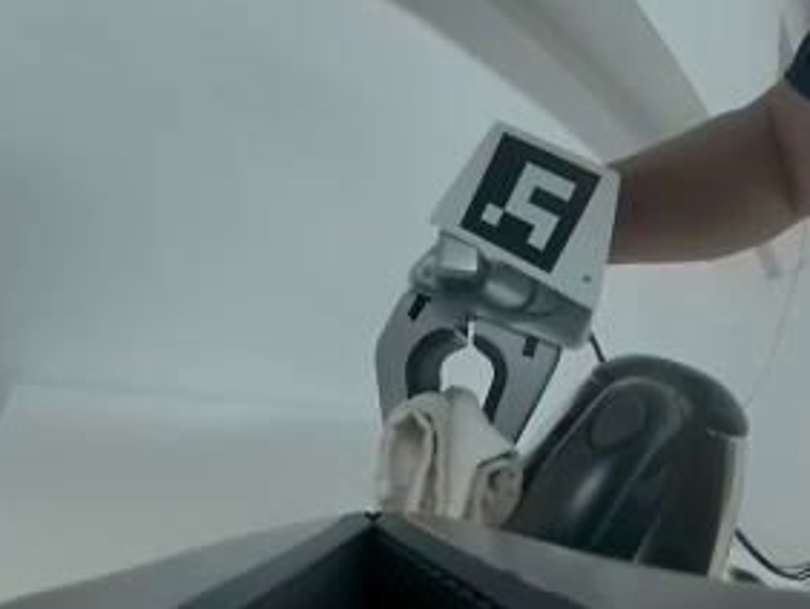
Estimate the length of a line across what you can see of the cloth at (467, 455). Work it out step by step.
Physical span ≈ 6.8 cm
Edge pixels: (379, 443), (522, 463)
Apparent span = sqrt((522 - 379)^2 + (463 - 443)^2) = 144 px
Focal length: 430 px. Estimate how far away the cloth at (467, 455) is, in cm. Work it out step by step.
Distance = focal length * physical span / apparent span = 430 * 6.8 / 144 = 20.3 cm
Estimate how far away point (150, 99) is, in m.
0.371
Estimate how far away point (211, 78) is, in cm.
39.4
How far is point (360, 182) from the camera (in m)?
0.513
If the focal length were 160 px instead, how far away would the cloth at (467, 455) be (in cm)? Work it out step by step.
Distance = focal length * physical span / apparent span = 160 * 6.8 / 144 = 7.6 cm
